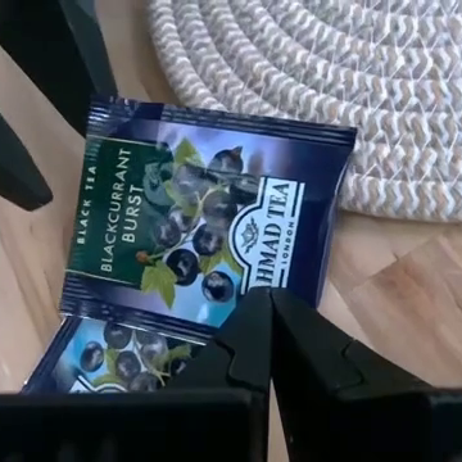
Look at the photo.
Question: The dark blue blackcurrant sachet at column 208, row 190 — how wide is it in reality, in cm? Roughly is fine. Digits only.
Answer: 7

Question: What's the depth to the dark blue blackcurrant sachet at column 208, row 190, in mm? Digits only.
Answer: 115

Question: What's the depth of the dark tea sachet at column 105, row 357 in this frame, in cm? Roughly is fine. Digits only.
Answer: 12

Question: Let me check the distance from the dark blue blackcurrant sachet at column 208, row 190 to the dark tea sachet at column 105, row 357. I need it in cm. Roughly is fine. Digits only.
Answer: 6

